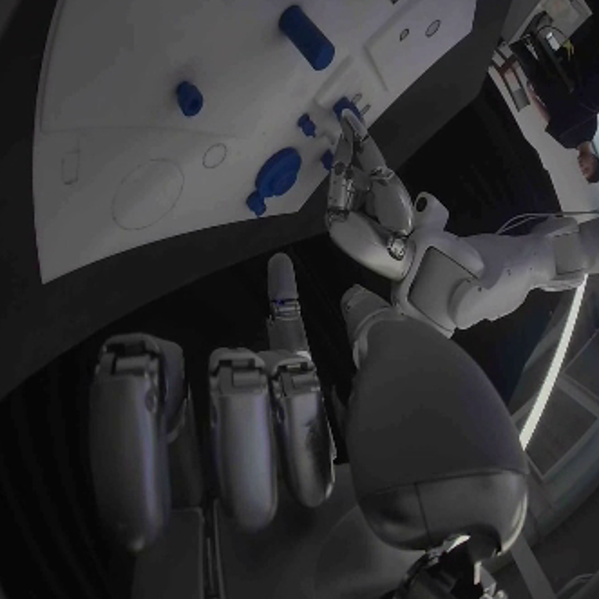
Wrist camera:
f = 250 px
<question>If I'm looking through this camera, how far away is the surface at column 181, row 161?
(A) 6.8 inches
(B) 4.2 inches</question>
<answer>A</answer>
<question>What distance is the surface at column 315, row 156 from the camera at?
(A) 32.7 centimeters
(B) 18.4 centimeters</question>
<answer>A</answer>
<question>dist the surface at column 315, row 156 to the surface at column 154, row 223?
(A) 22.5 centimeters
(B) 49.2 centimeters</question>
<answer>A</answer>
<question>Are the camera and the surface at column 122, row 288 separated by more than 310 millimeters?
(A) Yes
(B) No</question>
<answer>B</answer>
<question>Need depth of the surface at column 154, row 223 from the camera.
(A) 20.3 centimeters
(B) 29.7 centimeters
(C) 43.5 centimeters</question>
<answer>A</answer>
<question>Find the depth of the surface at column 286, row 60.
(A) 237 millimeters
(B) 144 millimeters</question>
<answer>B</answer>
